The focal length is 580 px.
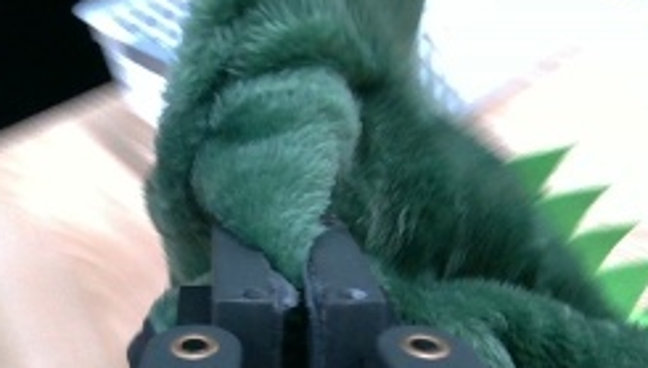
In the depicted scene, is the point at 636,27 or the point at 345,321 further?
the point at 636,27

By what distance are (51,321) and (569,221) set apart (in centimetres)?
24.9

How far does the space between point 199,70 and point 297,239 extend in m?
0.039

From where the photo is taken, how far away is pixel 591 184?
0.313 metres

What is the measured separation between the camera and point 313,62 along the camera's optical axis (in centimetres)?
11.2

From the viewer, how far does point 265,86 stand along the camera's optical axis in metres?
0.102

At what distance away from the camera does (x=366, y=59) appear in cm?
12.3

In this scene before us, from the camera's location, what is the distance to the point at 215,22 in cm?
11.2

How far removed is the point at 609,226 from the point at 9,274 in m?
0.296

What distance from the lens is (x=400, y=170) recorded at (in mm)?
131

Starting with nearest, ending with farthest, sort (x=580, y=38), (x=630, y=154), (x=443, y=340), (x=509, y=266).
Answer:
(x=443, y=340)
(x=509, y=266)
(x=630, y=154)
(x=580, y=38)

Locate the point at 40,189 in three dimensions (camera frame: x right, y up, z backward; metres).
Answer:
(-0.177, -0.003, -0.338)

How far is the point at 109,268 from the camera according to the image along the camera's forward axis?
279mm

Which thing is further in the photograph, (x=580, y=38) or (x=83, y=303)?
(x=580, y=38)

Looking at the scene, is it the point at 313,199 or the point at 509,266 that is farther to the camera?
the point at 509,266

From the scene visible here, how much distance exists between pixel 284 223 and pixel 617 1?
0.475 metres

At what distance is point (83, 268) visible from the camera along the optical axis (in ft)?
0.919

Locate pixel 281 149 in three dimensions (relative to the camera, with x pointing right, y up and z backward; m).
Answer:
(-0.007, 0.006, -0.097)

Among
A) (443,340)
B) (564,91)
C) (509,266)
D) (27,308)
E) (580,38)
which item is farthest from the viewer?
(580,38)

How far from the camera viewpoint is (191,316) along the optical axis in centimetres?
8.4

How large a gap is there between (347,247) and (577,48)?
0.388m

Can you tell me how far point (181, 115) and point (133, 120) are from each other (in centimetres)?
31.8

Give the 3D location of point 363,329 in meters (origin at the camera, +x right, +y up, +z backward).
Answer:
(0.005, -0.020, -0.078)
